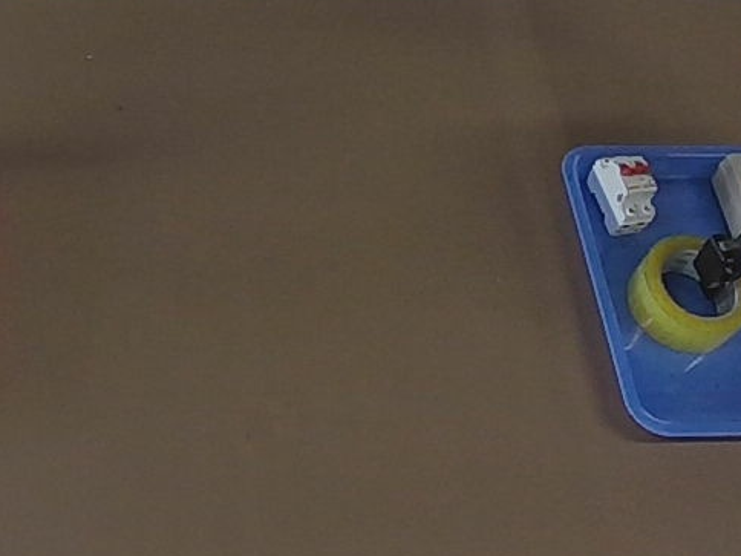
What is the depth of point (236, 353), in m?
0.943
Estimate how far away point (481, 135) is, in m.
1.112
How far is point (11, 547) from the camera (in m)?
0.831
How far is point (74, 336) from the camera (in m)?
0.953
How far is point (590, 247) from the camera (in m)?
0.995
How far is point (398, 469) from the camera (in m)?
0.879
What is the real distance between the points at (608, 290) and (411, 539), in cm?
33.1
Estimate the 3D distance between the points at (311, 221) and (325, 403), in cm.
21.1
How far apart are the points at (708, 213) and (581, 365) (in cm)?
25.5
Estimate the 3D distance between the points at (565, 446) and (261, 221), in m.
0.382
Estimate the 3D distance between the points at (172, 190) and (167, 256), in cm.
8.5
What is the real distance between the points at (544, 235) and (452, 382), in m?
0.212
